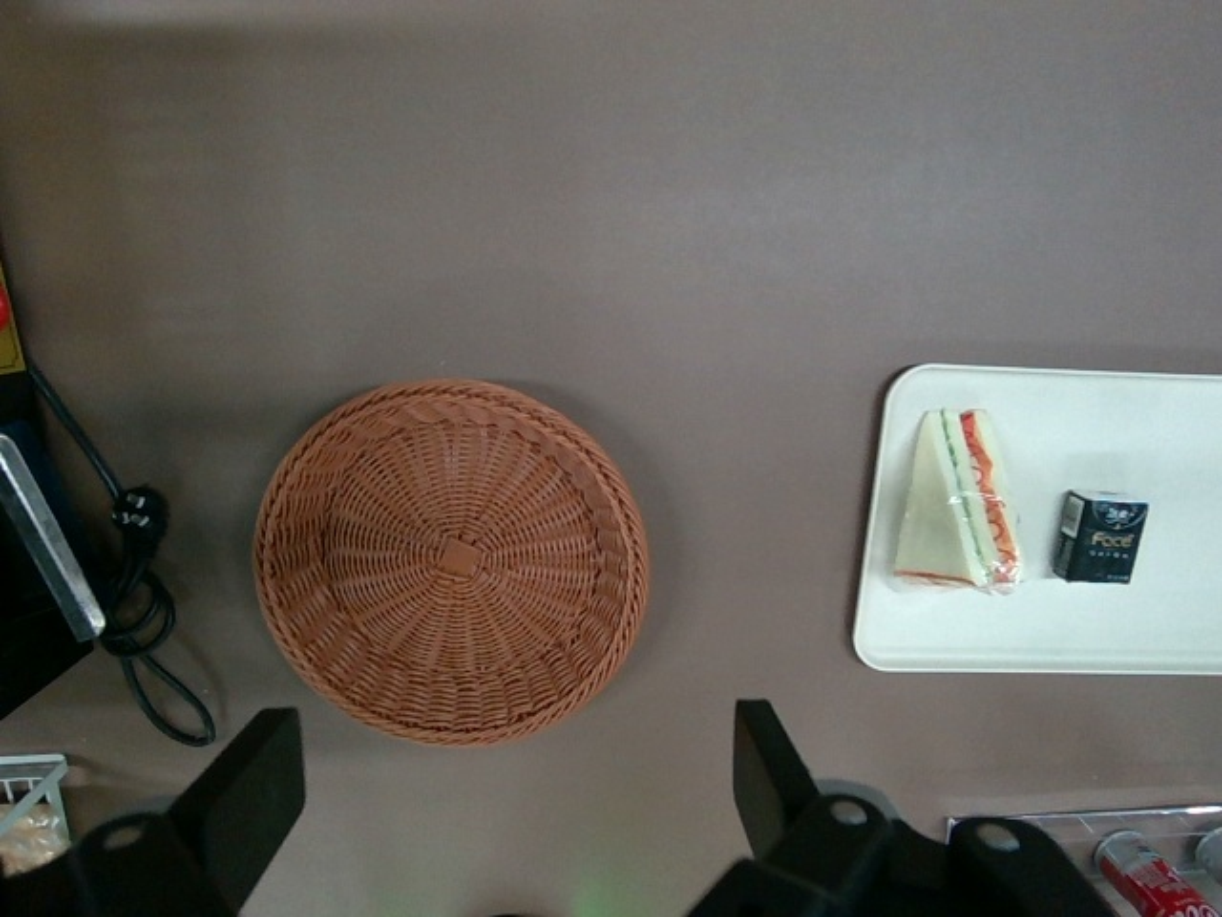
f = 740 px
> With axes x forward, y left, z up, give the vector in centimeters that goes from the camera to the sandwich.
(56.9, -26.4, -4.8)
